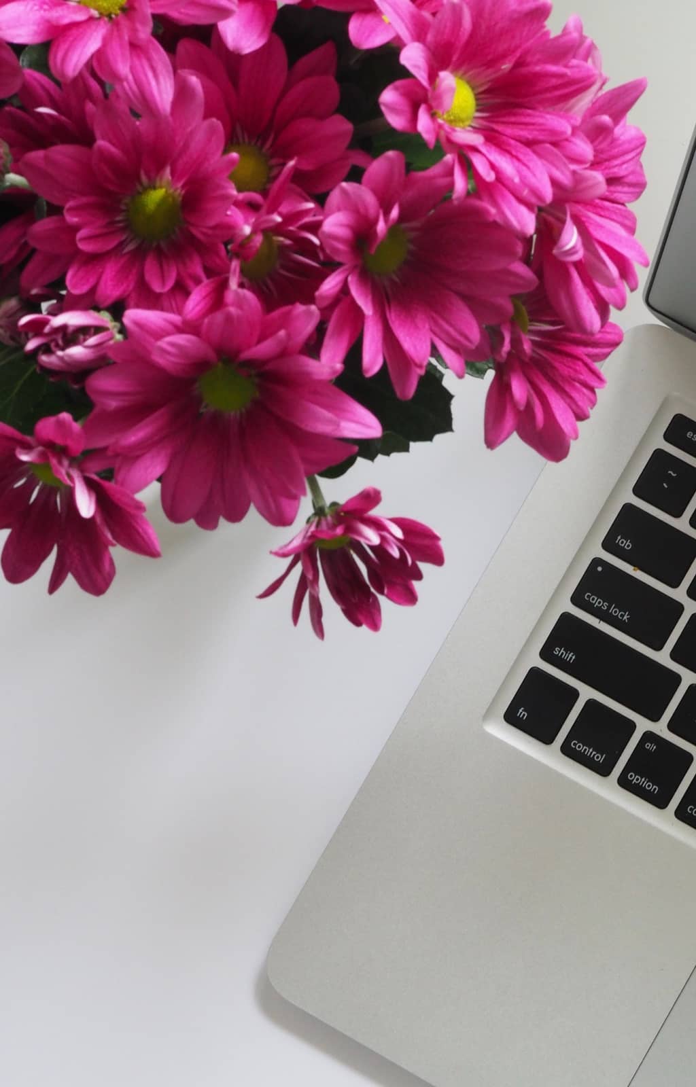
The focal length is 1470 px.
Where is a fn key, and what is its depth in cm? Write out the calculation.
Position in the image: (541, 706)
Edge pixels: (527, 733), (556, 679)
Span in the image = √((556 − 527)² + (733 − 679)²) = 61 px
True span ≈ 1.8 cm
Depth = focal length × true span / span in the image = 1470 × 1.8 / 61 = 43.4 cm
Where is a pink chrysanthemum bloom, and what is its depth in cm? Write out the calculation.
Position in the image: (222, 411)
Edge pixels: (90, 394), (380, 431)
Span in the image = √((380 − 90)² + (431 − 394)²) = 292 px
True span ≈ 5.6 cm
Depth = focal length × true span / span in the image = 1470 × 5.6 / 292 = 28.2 cm
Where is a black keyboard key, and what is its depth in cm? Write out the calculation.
Position in the image: (610, 666)
Edge pixels: (550, 633), (670, 700)
Span in the image = √((670 − 550)² + (700 − 633)²) = 137 px
True span ≈ 4.0 cm
Depth = focal length × true span / span in the image = 1470 × 4.0 / 137 = 42.9 cm
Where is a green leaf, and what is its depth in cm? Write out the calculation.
Position in the image: (400, 411)
Edge pixels: (338, 378), (451, 425)
Span in the image = √((451 − 338)² + (425 − 378)²) = 122 px
True span ≈ 2.7 cm
Depth = focal length × true span / span in the image = 1470 × 2.7 / 122 = 32.5 cm
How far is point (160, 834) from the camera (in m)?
0.443
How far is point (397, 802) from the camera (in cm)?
42.7
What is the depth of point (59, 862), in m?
0.439
